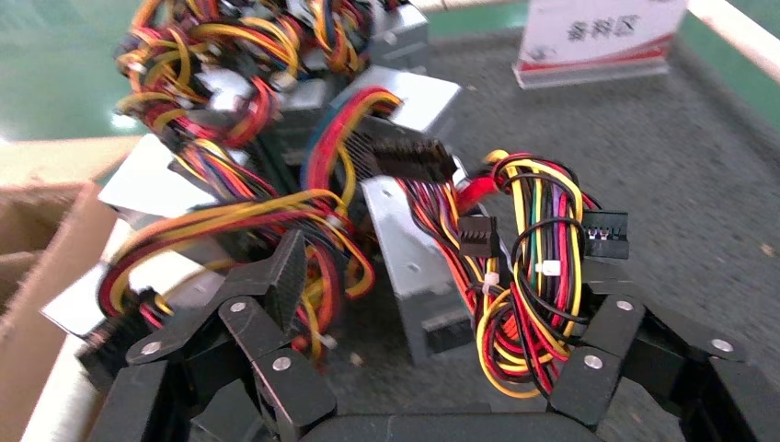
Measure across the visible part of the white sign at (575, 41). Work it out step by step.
Physical size: about 19.4 cm
Opposite edges: (522, 41), (670, 41)
Apparent size = 670 - 522 = 148 px
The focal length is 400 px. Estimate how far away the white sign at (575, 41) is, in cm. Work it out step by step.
Depth = focal length * physical size / apparent size = 400 * 19.4 / 148 = 52.4 cm
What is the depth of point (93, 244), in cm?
38.6
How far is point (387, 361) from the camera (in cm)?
32.7
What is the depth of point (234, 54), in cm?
31.8
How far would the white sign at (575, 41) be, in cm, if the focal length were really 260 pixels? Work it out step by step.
Depth = focal length * physical size / apparent size = 260 * 19.4 / 148 = 34.1 cm
